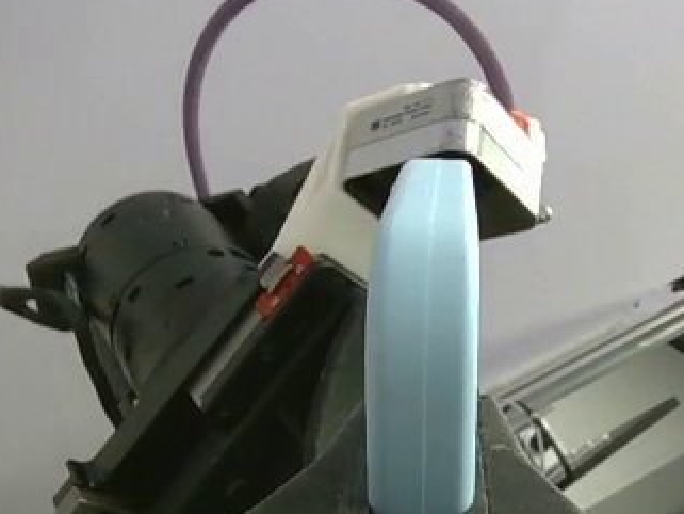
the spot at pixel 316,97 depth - 75.8 cm
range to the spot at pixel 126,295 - 27.6 cm
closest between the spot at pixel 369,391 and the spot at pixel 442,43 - The spot at pixel 369,391
